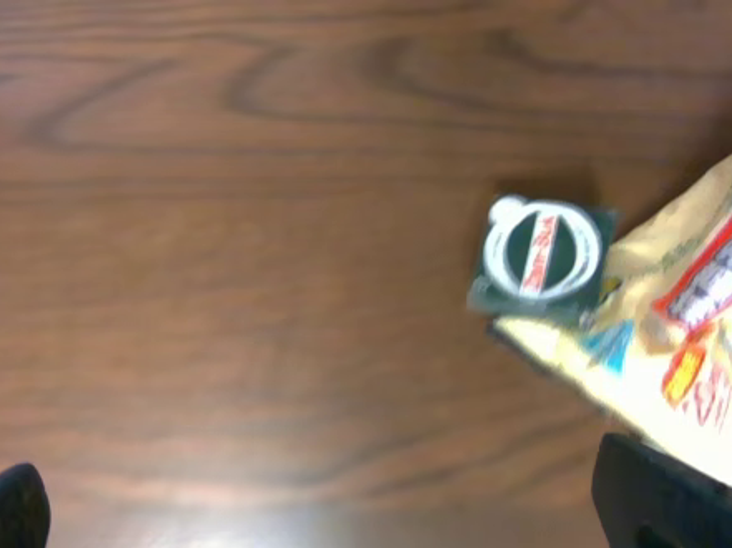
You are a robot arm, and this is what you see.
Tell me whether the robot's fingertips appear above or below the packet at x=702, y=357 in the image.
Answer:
below
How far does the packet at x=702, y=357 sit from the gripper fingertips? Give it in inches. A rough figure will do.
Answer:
10 in
